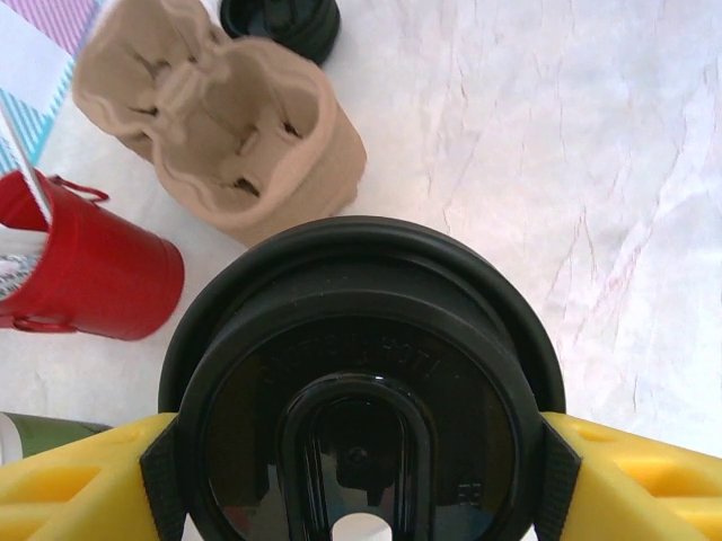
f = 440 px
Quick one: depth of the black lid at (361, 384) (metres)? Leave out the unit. 0.077
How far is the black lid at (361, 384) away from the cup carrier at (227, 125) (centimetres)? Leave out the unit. 25.6
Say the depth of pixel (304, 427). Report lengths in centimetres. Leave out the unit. 8.1
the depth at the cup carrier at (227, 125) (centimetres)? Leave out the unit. 28.9
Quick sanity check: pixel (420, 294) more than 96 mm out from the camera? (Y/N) N.
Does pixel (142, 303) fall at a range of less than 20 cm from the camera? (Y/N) N.
